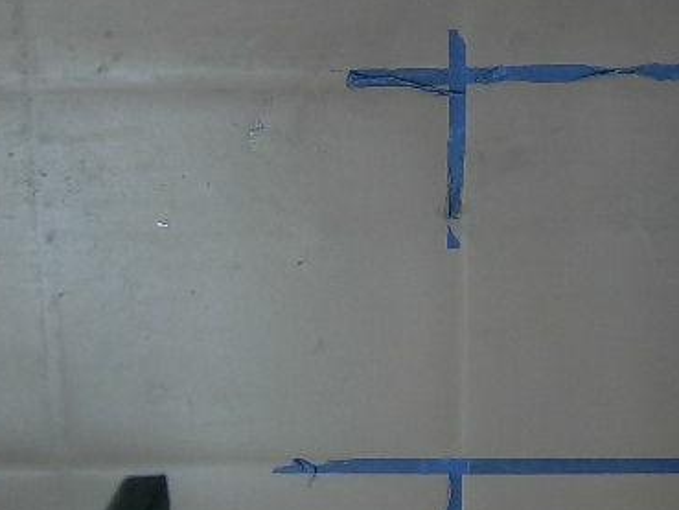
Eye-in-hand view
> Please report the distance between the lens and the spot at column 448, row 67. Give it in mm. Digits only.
483
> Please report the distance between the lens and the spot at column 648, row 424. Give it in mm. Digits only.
528
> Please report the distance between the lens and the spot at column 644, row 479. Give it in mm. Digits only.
536
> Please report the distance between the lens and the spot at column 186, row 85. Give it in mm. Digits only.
495
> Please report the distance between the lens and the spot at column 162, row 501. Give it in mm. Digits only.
145
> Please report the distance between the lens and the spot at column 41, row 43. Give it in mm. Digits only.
493
